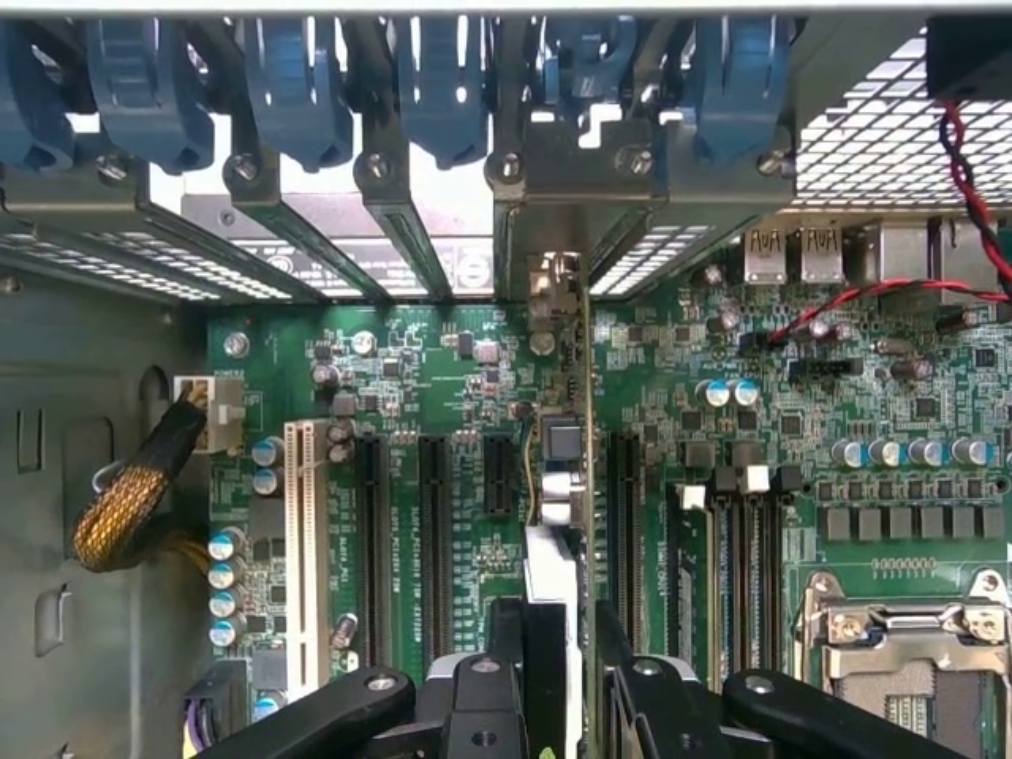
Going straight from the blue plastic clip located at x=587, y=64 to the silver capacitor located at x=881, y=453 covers 17.3 cm.
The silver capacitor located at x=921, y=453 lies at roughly 20.4 cm from the camera.
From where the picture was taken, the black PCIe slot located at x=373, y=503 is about 20.5 cm away.
